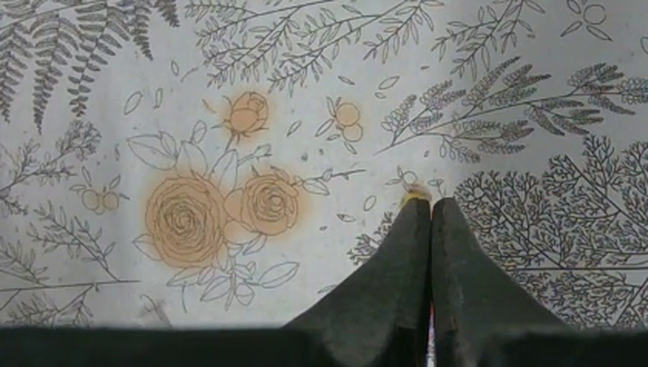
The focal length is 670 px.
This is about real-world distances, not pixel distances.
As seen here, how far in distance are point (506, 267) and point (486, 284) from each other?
0.18 metres

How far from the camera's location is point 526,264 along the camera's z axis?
0.852 ft

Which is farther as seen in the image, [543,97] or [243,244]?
[243,244]

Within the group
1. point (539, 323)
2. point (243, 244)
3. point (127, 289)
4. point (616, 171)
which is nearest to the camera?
point (539, 323)

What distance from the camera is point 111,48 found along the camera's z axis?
1.025 ft

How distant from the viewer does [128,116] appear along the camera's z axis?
31.4 centimetres

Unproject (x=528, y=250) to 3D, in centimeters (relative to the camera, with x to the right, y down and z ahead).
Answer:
(8.1, 2.7, 25.9)

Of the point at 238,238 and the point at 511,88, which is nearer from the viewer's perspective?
the point at 511,88

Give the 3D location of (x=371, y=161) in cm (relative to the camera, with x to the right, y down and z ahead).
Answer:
(2.0, -0.9, 27.7)

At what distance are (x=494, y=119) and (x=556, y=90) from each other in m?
0.03

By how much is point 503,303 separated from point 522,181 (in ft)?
0.59

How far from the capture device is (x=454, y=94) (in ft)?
0.86

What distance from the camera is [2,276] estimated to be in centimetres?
34.9

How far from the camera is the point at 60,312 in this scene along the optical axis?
13.40 inches

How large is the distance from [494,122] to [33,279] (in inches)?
9.05

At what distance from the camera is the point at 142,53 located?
0.31m

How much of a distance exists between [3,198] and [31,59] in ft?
0.22

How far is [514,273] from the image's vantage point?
0.26 meters

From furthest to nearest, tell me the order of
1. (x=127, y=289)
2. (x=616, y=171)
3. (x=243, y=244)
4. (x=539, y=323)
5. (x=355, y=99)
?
(x=127, y=289) > (x=243, y=244) > (x=355, y=99) > (x=616, y=171) > (x=539, y=323)

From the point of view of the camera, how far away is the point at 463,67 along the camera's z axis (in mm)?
258

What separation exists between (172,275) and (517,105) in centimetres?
17.1

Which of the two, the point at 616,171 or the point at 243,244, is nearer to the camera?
the point at 616,171

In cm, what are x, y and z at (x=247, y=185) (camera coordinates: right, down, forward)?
(-3.1, 0.1, 29.8)
